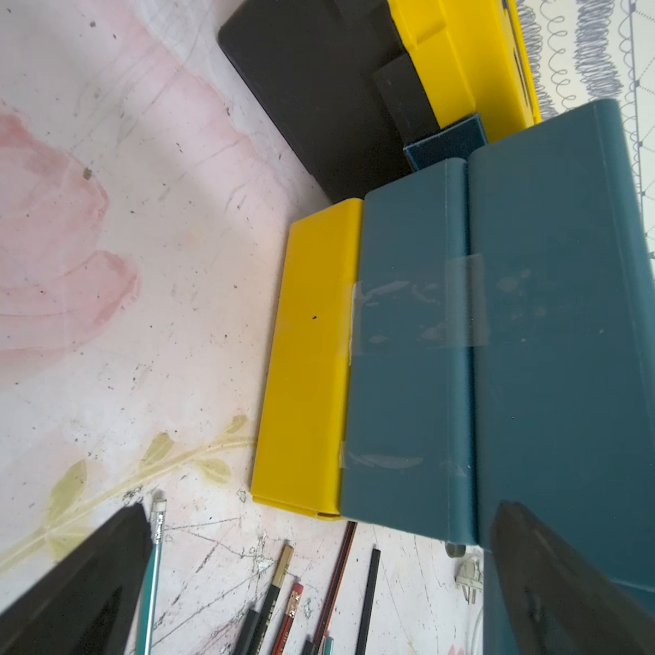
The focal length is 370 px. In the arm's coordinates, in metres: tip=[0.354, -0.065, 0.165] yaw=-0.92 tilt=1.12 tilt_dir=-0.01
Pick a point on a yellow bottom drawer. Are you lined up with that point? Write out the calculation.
Yellow bottom drawer: at (308, 350)
Going straight down, the gripper lands at: (90, 491)
Error right in the image ≈ 0.107 m
Error up in the image ≈ 0.079 m
Image right, in the arm's axes = (cos(yaw), sin(yaw)) = (cos(-0.92), sin(-0.92)) = (0.606, -0.796)
Image up, in the arm's axes = (-sin(yaw), cos(yaw)) = (0.796, 0.606)
Move = error right · image right + error up · image up = 0.107 · (0.606, -0.796) + 0.079 · (0.796, 0.606) = (0.128, -0.037) m
Target = tip + move = (0.354, -0.065) + (0.128, -0.037) = (0.482, -0.102) m
Length of the move = √(0.128² + (-0.037)²) = 0.133 m
Lined up (within 0.02 m)? 0.133 ≥ 0.02, so no
